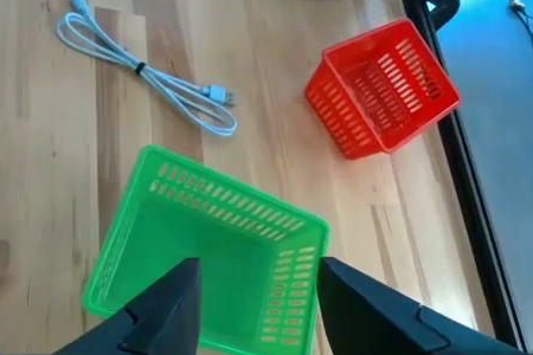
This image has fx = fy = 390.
The three-part move needed to put the fingertips on the red basket seen at (380, 91) is 16.8 centimeters to the right, 2.5 centimeters up and 37.2 centimeters forward.
For alignment with the green basket seen at (191, 215), the direction of travel is left.
From where the picture was taken, the green basket seen at (191, 215) is about 30.9 centimeters away.
